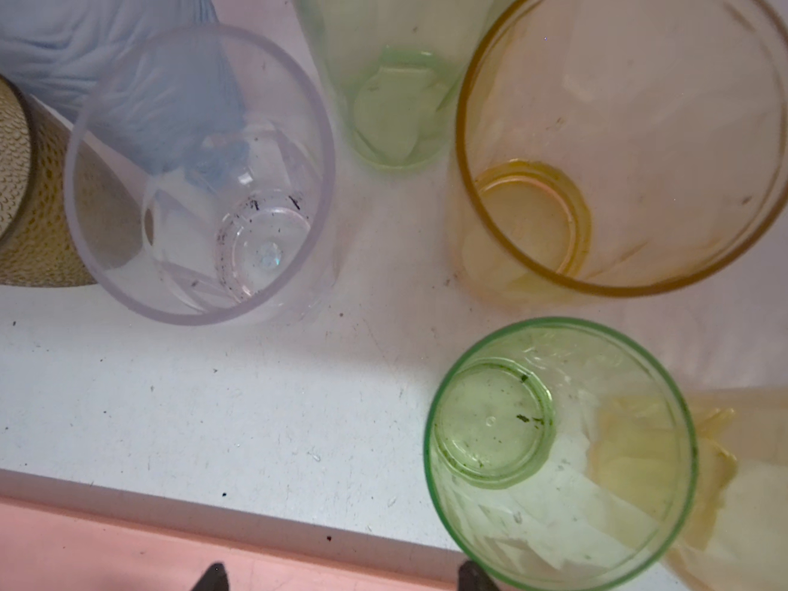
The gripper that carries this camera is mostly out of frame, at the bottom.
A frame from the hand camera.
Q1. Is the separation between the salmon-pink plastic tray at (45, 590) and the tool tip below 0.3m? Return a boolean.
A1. True

